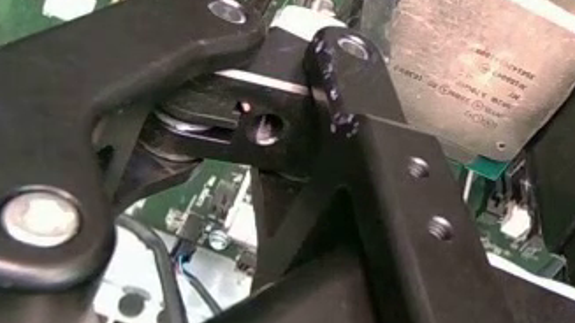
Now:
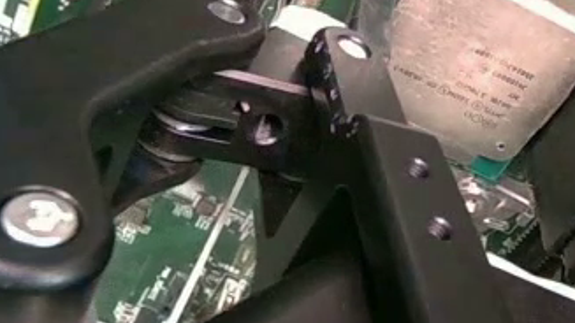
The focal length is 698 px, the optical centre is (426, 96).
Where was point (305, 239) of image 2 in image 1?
on the gripper
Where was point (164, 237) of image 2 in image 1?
hidden
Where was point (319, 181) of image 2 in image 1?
on the gripper
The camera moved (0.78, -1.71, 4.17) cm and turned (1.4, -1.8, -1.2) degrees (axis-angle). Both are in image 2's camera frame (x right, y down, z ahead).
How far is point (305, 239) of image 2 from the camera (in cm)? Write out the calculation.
In image 1: it moves with the camera, so can't triangulate
Depth by eye: about 9.4 cm
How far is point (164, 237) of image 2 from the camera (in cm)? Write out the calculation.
In image 1: hidden, so can't triangulate
Depth by eye: about 19.3 cm
